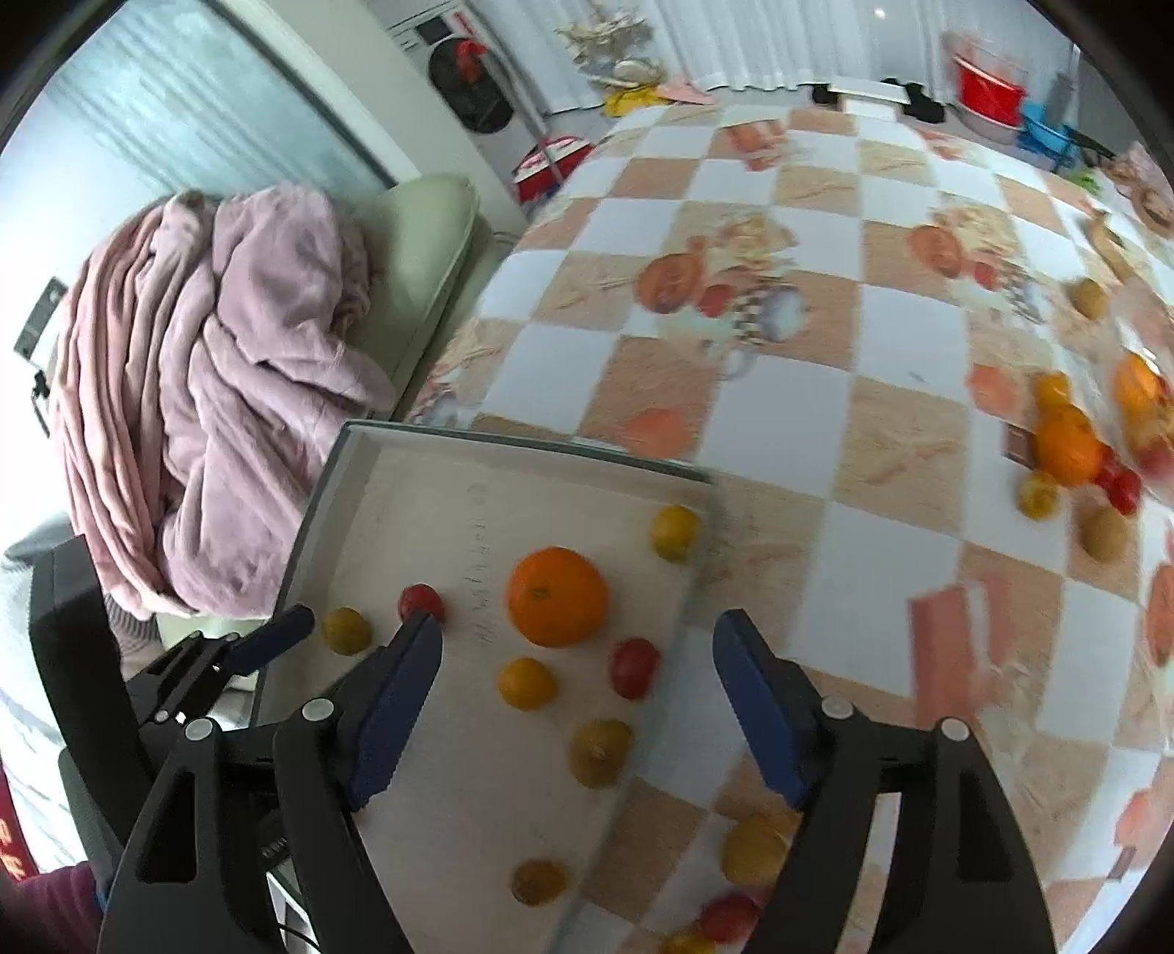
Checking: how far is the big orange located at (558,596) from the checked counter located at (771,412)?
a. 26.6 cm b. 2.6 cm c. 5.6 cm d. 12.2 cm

d

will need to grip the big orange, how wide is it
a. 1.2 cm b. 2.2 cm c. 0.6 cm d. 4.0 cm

d

